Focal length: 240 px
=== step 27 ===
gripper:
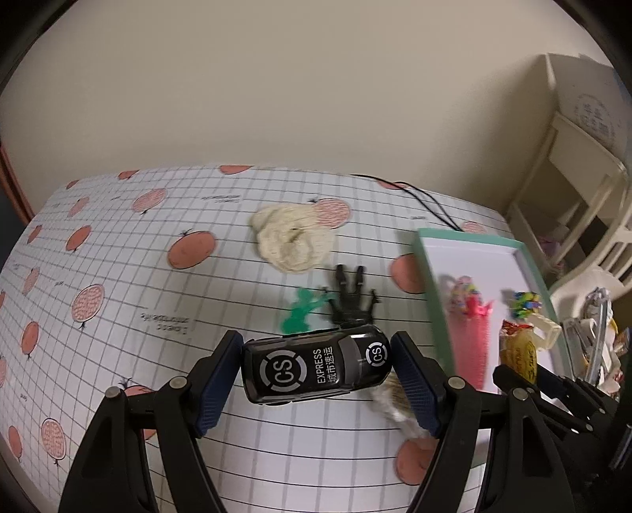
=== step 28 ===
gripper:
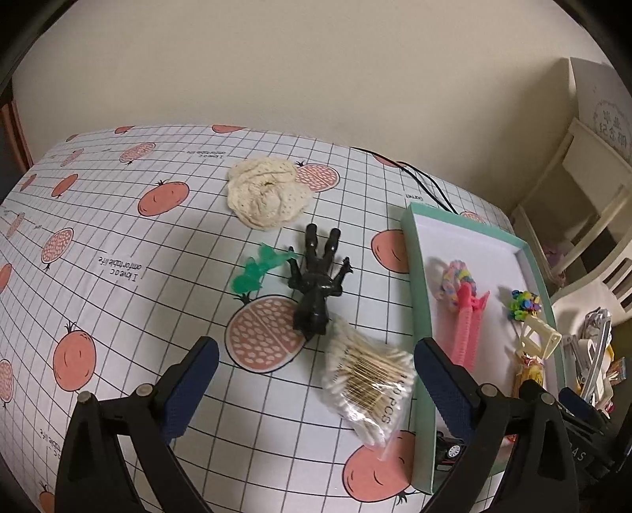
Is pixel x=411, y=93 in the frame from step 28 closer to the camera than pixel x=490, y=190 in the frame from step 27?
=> yes
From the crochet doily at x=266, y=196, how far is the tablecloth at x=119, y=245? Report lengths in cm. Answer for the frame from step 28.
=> 17.8 centimeters
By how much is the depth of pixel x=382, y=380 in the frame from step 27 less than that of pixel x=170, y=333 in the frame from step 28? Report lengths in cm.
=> 7.0 centimeters
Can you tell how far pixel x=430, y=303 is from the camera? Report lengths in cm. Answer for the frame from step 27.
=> 25.5 centimeters
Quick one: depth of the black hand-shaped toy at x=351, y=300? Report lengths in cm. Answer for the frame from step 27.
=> 24.2 centimeters
